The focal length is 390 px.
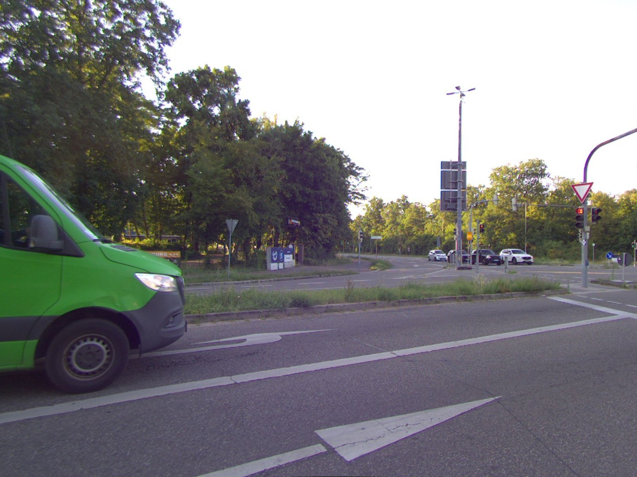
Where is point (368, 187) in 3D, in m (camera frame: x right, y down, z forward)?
(8.96, -8.85, 70.47)

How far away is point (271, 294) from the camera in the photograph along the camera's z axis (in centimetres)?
858

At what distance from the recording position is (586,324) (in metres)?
7.09

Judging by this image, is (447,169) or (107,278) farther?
(447,169)

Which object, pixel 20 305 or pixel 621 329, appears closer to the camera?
pixel 20 305

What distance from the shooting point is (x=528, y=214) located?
71.6 metres

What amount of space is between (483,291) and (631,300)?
12.5ft

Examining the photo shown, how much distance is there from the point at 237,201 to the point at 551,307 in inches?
711

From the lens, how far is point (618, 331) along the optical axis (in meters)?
6.51

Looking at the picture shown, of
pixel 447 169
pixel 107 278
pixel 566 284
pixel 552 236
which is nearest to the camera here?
pixel 107 278

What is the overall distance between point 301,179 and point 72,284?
38.9 metres

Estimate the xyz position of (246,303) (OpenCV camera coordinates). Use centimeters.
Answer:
(-144, 127, 799)

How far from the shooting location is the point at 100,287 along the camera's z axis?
4.00 meters

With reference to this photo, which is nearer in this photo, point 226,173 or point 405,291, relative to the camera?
point 405,291

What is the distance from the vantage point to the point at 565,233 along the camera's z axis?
7322 centimetres

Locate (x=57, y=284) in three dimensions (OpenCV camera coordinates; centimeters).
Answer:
(-242, 41, 378)

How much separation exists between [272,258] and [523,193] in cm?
6752

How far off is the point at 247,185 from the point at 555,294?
21.0 m

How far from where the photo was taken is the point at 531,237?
68922 millimetres

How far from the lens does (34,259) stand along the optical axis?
12.2 feet

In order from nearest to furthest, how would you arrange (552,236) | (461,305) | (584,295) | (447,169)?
(461,305), (584,295), (447,169), (552,236)

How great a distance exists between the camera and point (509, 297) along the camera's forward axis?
10570 millimetres

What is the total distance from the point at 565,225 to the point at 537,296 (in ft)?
249
